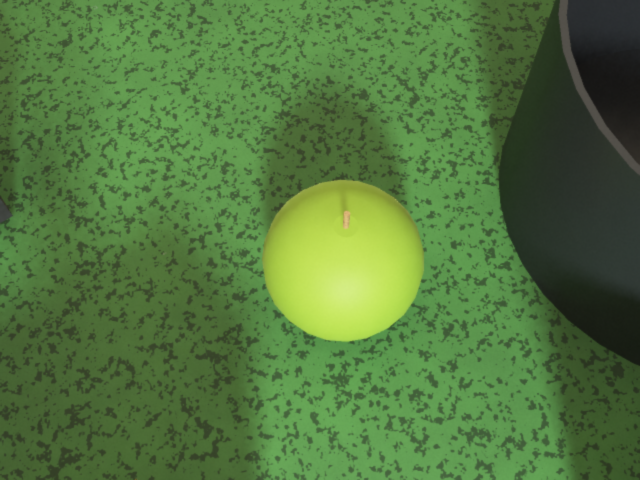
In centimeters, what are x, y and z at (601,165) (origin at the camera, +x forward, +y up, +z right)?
(26.6, 2.6, 10.0)

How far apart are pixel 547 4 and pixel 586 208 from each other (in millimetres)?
196

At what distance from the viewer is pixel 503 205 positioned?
1.217 ft

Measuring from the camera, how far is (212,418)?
327mm

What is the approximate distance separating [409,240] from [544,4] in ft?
0.690

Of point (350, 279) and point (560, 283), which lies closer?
point (350, 279)

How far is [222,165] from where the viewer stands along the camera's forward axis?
1.263ft

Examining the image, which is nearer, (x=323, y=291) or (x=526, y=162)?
(x=323, y=291)

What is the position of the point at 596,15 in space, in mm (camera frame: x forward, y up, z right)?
(377, 112, 139)

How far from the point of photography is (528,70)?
414 millimetres

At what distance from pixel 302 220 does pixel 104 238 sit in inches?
4.60

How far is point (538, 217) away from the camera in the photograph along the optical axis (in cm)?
32.8

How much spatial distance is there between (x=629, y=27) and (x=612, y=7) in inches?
1.09

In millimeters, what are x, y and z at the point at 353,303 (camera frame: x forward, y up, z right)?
(296, -25, 13)

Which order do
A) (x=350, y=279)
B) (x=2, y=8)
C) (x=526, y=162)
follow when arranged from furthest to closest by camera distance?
(x=2, y=8), (x=526, y=162), (x=350, y=279)

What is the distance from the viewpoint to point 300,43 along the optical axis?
42.1 centimetres

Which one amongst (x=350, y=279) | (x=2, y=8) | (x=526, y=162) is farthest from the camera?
(x=2, y=8)

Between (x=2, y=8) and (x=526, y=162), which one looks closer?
(x=526, y=162)

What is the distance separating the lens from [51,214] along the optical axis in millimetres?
371

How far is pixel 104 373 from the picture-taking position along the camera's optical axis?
336 millimetres

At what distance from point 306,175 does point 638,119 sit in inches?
6.99

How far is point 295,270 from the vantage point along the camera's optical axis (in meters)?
0.298

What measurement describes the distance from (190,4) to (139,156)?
0.105 metres
